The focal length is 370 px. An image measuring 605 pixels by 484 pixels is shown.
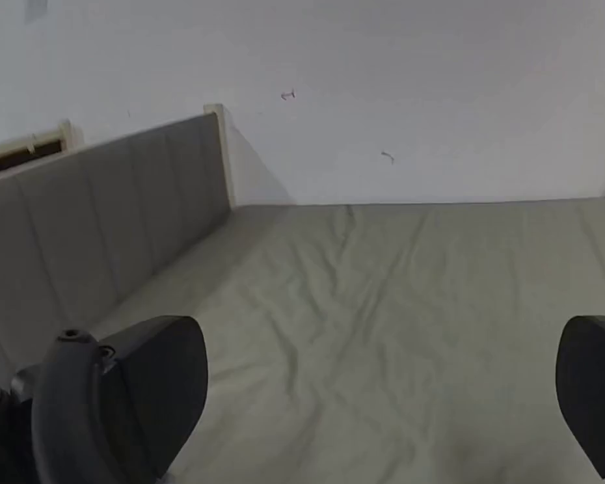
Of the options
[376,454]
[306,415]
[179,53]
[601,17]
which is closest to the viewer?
[376,454]

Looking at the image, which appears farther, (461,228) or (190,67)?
(190,67)

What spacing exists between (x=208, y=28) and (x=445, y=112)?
0.889 meters

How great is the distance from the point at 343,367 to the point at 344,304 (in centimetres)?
18.0

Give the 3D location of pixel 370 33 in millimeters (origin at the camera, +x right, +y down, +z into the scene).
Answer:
(197, -650, 1016)

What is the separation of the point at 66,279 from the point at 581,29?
5.093 ft

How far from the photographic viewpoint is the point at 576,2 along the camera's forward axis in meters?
0.759

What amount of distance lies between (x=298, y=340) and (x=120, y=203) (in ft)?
1.676

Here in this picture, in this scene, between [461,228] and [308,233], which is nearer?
[461,228]

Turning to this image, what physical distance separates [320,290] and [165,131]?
598mm

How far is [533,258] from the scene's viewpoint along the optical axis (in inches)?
30.39

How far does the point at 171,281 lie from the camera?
0.909 meters

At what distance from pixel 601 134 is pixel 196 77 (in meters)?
1.473

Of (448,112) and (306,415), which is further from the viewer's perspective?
(448,112)

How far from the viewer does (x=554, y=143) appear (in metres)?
0.993

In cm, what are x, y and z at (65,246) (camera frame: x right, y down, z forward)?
(-48.2, 3.4, 67.2)

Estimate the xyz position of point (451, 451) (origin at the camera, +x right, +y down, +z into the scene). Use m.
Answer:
(0.173, 0.282, 0.415)

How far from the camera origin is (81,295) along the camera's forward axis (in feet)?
2.360

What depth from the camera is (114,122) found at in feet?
4.711

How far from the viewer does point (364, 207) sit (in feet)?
4.000

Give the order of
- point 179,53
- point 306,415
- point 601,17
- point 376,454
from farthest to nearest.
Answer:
point 179,53 → point 601,17 → point 306,415 → point 376,454

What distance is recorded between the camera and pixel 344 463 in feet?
1.418

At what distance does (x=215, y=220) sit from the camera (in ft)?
4.081
